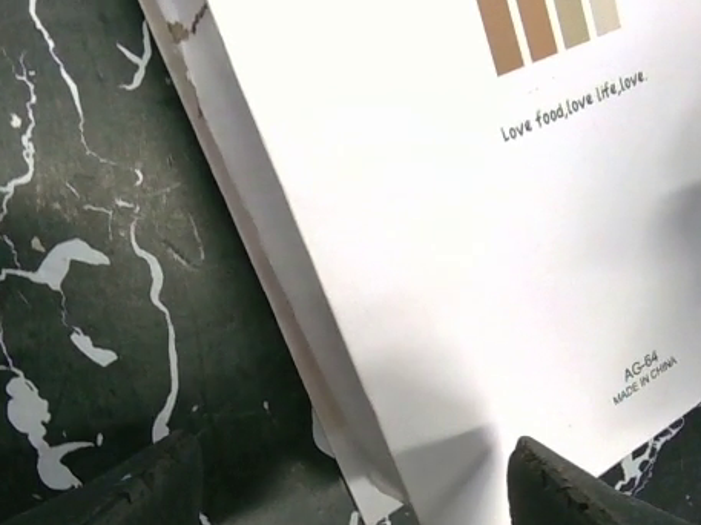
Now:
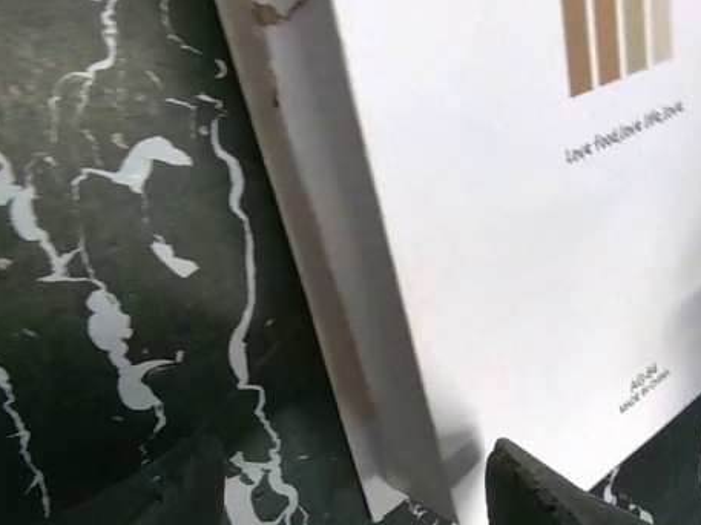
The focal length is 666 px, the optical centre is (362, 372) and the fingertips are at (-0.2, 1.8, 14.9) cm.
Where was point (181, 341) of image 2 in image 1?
[101, 425]
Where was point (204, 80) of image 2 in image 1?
[122, 188]
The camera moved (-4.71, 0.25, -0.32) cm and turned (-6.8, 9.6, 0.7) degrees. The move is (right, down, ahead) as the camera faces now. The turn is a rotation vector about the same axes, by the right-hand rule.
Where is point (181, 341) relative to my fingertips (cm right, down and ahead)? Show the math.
Match in image 1: (101, 425)
Lens distortion: small
Corrected for the turn = (101, 425) rotated by (6.8, -9.6, -0.7) degrees = (-37, 351)
Shift in x = -37 − 181 = -218 px
Pixels from centre = -37 − 362 = -399 px
Depth = (focal length × move right − pixels from centre × move ahead) ÷ shift = (666 × (-4.71) − (-399) × (-0.32)) ÷ (-218) = (-3136.86 − 127.68) ÷ (-218) = -3264.54 ÷ (-218) = 15.0 cm
Right of the camera = (x − centre x) × depth ÷ focal length = (181 − 362) × 15.0 ÷ 666 = -4.1 cm
Down from the camera = (y − centre y) × depth ÷ focal length = (341 − 372) × 15.0 ÷ 666 = -0.7 cm
From the fingertips = (right, down, depth) − fingertips = (-4.1, -0.7, 15.0) − (-0.2, 1.8, 14.9) = (-3.9, -2.5, 0.1) cm
Would the fingertips close on that exact spot? no
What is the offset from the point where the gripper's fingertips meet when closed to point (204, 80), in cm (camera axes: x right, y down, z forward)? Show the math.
Match in image 1: (122, 188)
Lens distortion: small
Corrected for the turn = (122, 188) rotated by (6.8, -9.6, -0.7) degrees = (-31, 84)
Shift in x = -31 − 204 = -235 px
Pixels from centre = -31 − 362 = -393 px
Depth = (focal length × move right − pixels from centre × move ahead) ÷ shift = (666 × (-4.71) − (-393) × (-0.32)) ÷ (-235) = (-3136.86 − 125.76) ÷ (-235) = -3262.62 ÷ (-235) = 13.9 cm
Right of the camera = (x − centre x) × depth ÷ focal length = (204 − 362) × 13.9 ÷ 666 = -3.3 cm
Down from the camera = (y − centre y) × depth ÷ focal length = (80 − 372) × 13.9 ÷ 666 = -6.1 cm
From the fingertips = (right, down, depth) − fingertips = (-3.3, -6.1, 13.9) − (-0.2, 1.8, 14.9) = (-3.1, -7.9, -1.0) cm
Would the fingertips close on that exact spot? no
